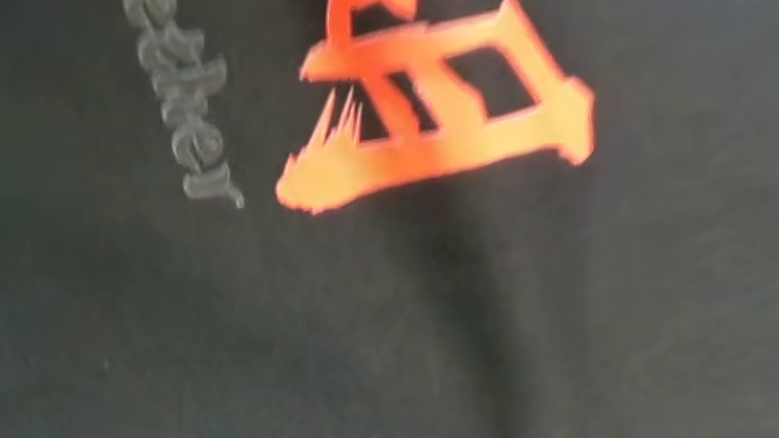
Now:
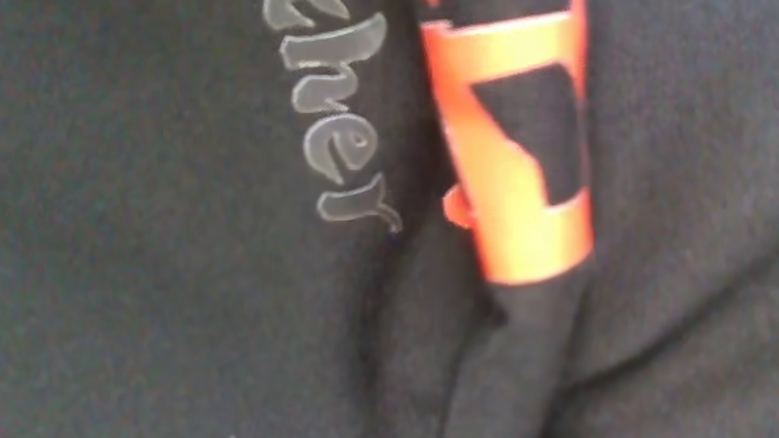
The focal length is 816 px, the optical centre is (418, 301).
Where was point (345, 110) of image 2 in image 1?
[201, 123]
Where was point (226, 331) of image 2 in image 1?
[105, 285]
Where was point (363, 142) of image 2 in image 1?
[215, 145]
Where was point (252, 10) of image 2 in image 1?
[133, 47]
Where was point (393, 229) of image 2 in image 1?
[238, 205]
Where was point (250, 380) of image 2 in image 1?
[124, 323]
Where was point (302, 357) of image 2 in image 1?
[166, 304]
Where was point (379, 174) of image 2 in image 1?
[226, 167]
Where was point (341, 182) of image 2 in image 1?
[200, 172]
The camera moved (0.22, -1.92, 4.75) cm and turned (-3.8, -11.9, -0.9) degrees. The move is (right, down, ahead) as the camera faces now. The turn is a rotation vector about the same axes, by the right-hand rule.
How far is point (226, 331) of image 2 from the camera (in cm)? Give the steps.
Same point in image 1: (105, 285)
Lens distortion: small
Corrected for the turn = (105, 285) rotated by (3.8, 11.9, 0.9) degrees = (287, 229)
Disparity in y = 229 - 331 = -102 px
Pixels from centre = 229 - 301 = -72 px
Depth = (focal length × move down - pixels from centre × move ahead) / disparity = (816 × (-1.92) - (-72) × 4.75) / (-102) = (-1566.72 - (-342)) / (-102) = -1224.72 / (-102) = 12.0 cm
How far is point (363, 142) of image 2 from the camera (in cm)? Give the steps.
Same point in image 1: (215, 145)
Lens distortion: small
Corrected for the turn = (215, 145) rotated by (3.8, 11.9, 0.9) degrees = (390, 91)
Disparity in y = 91 - 142 = -51 px
Pixels from centre = 91 - 301 = -210 px
Depth = (focal length × move down - pixels from centre × move ahead) / disparity = (816 × (-1.92) - (-210) × 4.75) / (-51) = (-1566.72 - (-997.5)) / (-51) = -569.22 / (-51) = 11.2 cm
